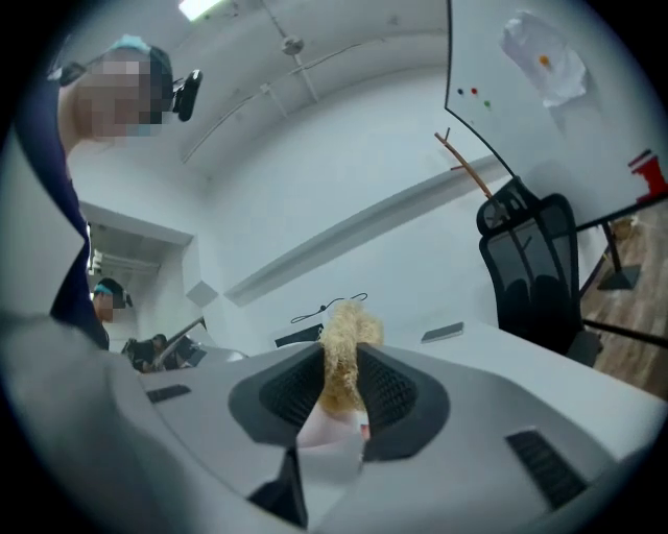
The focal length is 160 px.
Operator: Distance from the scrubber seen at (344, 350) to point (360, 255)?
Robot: About 0.989 meters
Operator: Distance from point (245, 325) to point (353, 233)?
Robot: About 1.284 meters
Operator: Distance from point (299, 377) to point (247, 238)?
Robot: About 1.408 meters
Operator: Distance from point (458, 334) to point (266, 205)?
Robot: About 1.465 meters
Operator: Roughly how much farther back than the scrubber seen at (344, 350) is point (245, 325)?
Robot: About 1.195 meters
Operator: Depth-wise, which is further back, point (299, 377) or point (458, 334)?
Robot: Point (458, 334)
